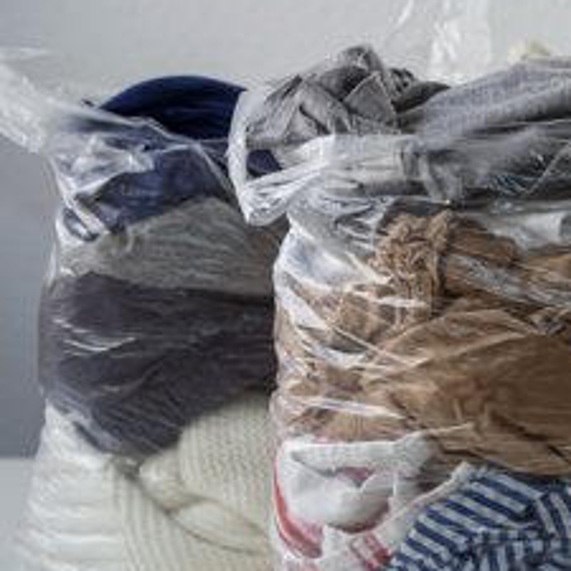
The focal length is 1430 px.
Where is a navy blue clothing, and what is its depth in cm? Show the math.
Location: (168, 153)
Endpoints: (74, 234), (239, 87)
Size in the image = √((239 − 74)² + (234 − 87)²) = 221 px
True size ≈ 15.4 cm
Distance from the camera = focal length × true size / size in the image = 1430 × 15.4 / 221 = 99.6 cm
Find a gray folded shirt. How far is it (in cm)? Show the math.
Location: (183, 249)
Endpoints: (57, 255), (277, 249)
Size in the image = √((277 − 57)² + (255 − 249)²) = 220 px
True size ≈ 15.2 cm
Distance from the camera = focal length × true size / size in the image = 1430 × 15.2 / 220 = 98.8 cm
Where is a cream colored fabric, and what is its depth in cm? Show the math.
Location: (156, 506)
Endpoints: (21, 526), (270, 488)
Size in the image = √((270 − 21)² + (526 − 488)²) = 252 px
True size ≈ 17.4 cm
Distance from the camera = focal length × true size / size in the image = 1430 × 17.4 / 252 = 98.7 cm
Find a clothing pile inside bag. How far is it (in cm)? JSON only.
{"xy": [557, 351], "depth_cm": 80.8}
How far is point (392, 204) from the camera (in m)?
0.844
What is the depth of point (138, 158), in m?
0.988
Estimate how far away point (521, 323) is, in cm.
81.2
